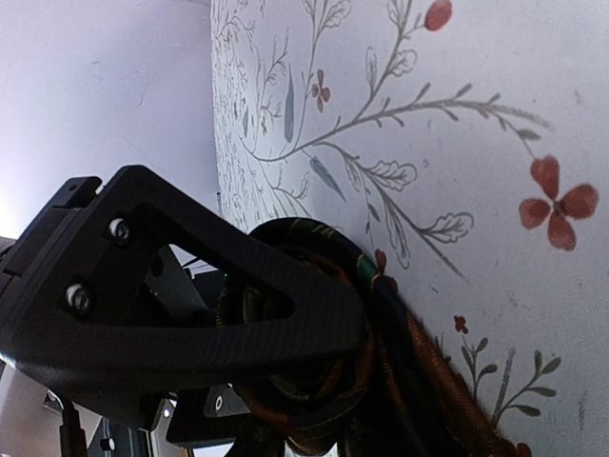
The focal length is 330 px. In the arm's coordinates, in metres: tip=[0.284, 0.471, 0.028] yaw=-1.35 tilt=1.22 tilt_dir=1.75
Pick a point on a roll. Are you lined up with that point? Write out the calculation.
Roll: pixel (328, 405)
Where the gripper would land if it went straight down: (371, 371)
Offset right in the picture ≈ 0.015 m, after correcting for the viewing angle (in raw pixels, the point is left of the landing spot)
Offset up in the picture ≈ 0.014 m, after correcting for the viewing angle (in raw pixels, the point is below the landing spot)
Picture right, in the arm's axes = (cos(yaw), sin(yaw)) = (cos(-1.35), sin(-1.35)) = (0.219, -0.976)
Picture up, in the arm's axes = (-sin(yaw), cos(yaw)) = (0.976, 0.219)
Move = offset right × picture right + offset up × picture up = 0.015 × (0.219, -0.976) + 0.014 × (0.976, 0.219) = (0.017, -0.012) m
Target = tip + move = (0.284, 0.471) + (0.017, -0.012) = (0.301, 0.459) m
Length of the move = √(0.017² + (-0.012)²) = 0.021 m
Lined up (within 0.02 m)? 0.021 ≥ 0.02, so no
